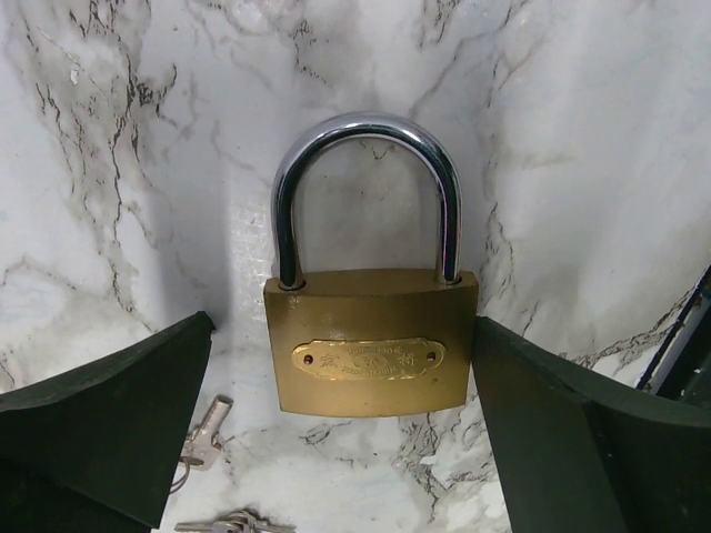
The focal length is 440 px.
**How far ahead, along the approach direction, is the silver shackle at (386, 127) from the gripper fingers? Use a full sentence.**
Moving straight along its axis, the tool tip reaches the level of the silver shackle at (386, 127) after 2.7cm.

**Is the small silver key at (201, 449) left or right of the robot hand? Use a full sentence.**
With respect to the fingers, the small silver key at (201, 449) is located on the left.

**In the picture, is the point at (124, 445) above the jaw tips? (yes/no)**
No.

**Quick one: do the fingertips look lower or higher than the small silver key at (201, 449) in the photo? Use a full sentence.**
The fingertips are higher in the photo.

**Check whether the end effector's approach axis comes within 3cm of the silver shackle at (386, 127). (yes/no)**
no

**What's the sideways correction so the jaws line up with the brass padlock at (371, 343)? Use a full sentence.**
The left/right gap between the gripper fingers and the brass padlock at (371, 343) measures 1.0cm right.

